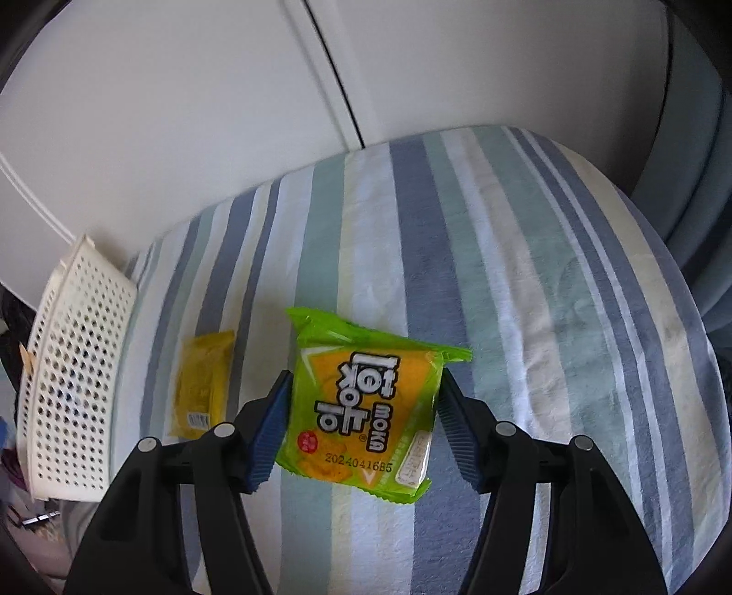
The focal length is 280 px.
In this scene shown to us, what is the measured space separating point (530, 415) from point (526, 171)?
17.5 centimetres

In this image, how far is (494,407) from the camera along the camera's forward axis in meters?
0.113

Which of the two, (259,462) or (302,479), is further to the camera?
(302,479)

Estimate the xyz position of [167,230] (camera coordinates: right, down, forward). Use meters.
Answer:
(-0.250, -0.092, 0.281)

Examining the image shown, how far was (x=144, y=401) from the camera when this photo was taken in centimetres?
17.3

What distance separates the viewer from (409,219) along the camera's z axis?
7.17 inches

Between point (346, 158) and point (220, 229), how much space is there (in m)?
0.140

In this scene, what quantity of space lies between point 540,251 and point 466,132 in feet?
0.482

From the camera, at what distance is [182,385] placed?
155 mm

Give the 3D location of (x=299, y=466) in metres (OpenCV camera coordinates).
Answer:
(-0.026, 0.064, 0.095)

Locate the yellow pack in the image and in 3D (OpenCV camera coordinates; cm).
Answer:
(201, 382), at (-10.4, 5.0, 15.1)

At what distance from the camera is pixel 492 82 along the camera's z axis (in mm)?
181

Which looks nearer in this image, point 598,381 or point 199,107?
point 598,381

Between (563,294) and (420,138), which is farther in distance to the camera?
(420,138)

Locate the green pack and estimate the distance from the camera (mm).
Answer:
(366, 407), 95 mm

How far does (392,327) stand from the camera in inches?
5.81

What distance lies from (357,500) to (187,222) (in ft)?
1.082

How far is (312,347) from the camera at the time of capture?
0.339 ft

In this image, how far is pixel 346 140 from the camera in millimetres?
235
